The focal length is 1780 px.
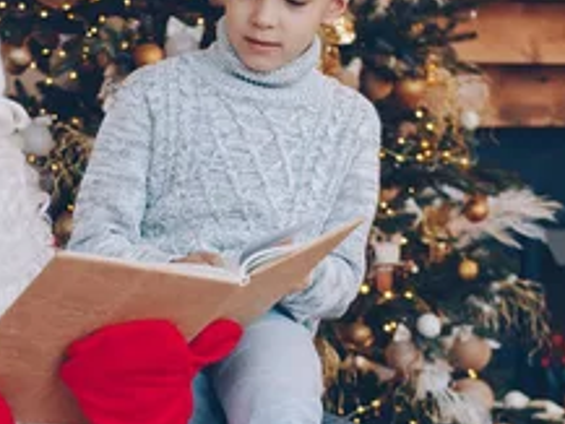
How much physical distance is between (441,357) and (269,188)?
3.99 feet

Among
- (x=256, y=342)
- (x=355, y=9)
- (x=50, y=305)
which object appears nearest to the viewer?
(x=50, y=305)

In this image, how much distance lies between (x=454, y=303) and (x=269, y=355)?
1.47 meters

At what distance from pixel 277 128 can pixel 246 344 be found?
1.35ft

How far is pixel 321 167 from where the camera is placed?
102 inches

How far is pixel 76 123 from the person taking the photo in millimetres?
3593

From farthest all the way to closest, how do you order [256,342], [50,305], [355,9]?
[355,9] > [256,342] > [50,305]

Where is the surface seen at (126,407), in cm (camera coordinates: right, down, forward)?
(-17, 21, 192)

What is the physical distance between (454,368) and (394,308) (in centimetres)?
30

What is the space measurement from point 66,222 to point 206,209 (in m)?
1.08

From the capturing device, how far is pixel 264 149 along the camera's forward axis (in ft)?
8.49

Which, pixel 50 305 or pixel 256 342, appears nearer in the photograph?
pixel 50 305

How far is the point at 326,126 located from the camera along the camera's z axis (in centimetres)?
263

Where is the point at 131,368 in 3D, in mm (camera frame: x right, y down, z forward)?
(-160, 166, 1880)

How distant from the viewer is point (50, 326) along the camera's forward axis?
1.83m

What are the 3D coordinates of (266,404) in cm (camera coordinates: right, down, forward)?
(-2, 24, 222)

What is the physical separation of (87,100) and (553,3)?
52.8 inches

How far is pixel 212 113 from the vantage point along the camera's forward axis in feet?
8.50

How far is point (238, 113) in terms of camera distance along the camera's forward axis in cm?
260

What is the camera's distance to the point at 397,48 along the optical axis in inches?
143

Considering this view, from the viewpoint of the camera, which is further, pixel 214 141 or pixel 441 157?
pixel 441 157

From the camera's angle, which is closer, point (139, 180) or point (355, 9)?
point (139, 180)
